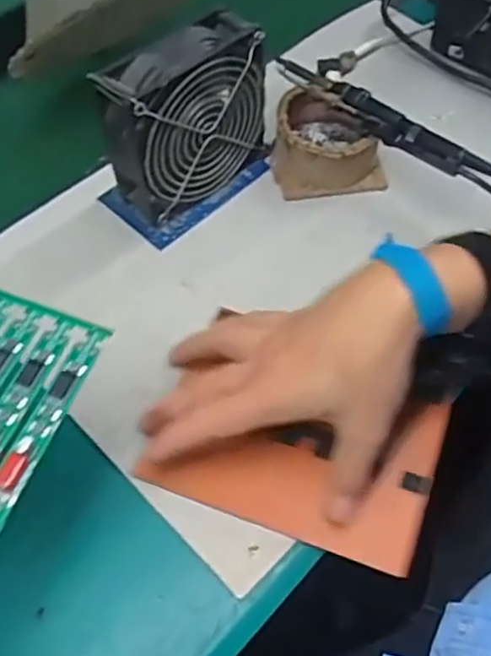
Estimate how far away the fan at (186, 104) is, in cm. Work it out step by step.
Edge pixels: (109, 155), (264, 74)
True span ~ 12.9 cm
Span in pixels = sqrt((264 - 109)**2 + (155 - 74)**2) = 175 px
Focal length ~ 670 px
Distance from the camera = focal length * true span / span in pixels = 670 * 12.9 / 175 = 49.4 cm
